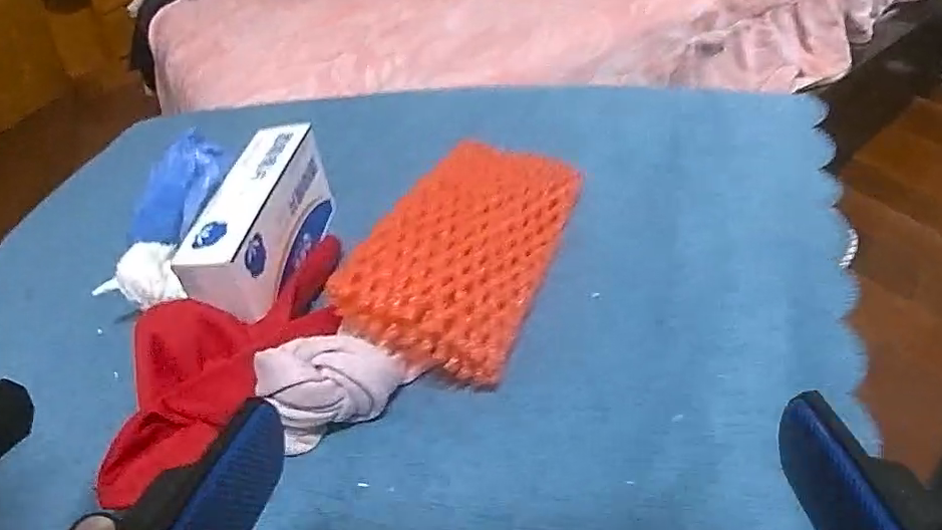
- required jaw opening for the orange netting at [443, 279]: 7 centimetres
